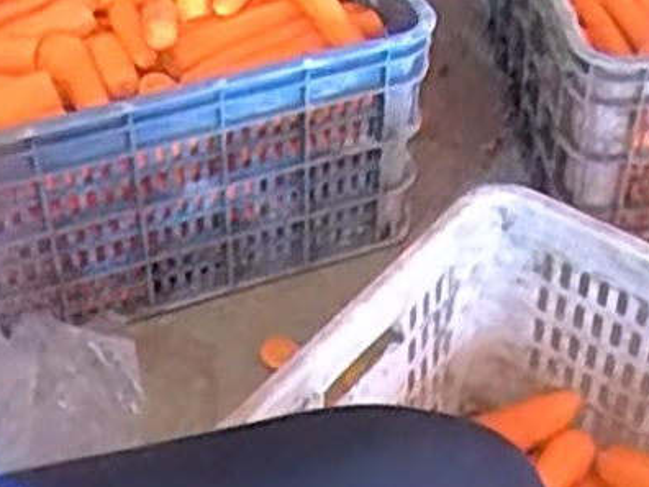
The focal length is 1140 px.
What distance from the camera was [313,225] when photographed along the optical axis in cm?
118.4

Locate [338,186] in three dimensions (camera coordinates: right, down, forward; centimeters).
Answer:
(1.4, -5.9, 116.4)

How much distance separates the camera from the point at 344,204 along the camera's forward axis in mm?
1184

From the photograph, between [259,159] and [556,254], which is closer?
[556,254]

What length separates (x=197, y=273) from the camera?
116.1 centimetres

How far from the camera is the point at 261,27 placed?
3.769ft

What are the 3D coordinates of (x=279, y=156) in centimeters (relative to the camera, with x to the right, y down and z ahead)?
(-4.3, -8.4, 110.4)

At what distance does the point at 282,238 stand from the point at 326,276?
0.240 feet

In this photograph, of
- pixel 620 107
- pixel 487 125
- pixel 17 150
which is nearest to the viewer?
pixel 17 150

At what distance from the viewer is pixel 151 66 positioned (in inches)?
44.35

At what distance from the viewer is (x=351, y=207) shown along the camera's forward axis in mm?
1190

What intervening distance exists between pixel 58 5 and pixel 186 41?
13.8 centimetres

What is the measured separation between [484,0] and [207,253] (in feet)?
2.09

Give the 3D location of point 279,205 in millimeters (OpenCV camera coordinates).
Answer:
(-45, -38, 1149)

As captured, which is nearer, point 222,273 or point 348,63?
point 348,63

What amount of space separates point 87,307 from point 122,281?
0.134 ft

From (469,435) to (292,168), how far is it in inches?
27.03

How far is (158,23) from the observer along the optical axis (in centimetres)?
114.0

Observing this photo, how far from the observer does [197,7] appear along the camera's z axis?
1.17 m

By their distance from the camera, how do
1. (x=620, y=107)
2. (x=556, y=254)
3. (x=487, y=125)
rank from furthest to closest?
(x=487, y=125) > (x=620, y=107) > (x=556, y=254)

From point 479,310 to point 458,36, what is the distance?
0.65m

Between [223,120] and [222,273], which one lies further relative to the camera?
[222,273]

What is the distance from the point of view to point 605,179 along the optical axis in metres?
1.15
